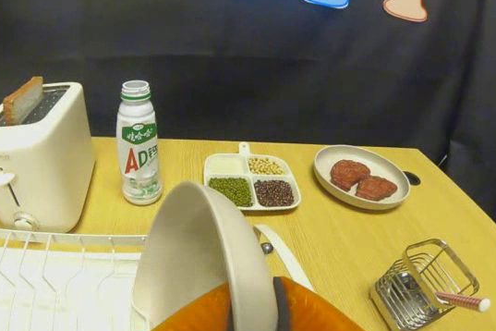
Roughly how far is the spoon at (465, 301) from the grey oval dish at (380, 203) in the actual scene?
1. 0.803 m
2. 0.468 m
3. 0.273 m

3.

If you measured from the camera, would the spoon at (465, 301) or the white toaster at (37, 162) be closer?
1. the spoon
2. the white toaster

1.

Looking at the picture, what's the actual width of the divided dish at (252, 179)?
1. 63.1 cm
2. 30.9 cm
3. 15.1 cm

3.

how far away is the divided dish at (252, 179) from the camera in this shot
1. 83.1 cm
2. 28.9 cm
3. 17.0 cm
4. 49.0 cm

4.

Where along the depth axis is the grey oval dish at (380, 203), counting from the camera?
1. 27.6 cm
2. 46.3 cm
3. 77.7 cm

2.

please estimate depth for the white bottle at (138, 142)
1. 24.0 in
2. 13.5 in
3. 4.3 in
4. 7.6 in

2.

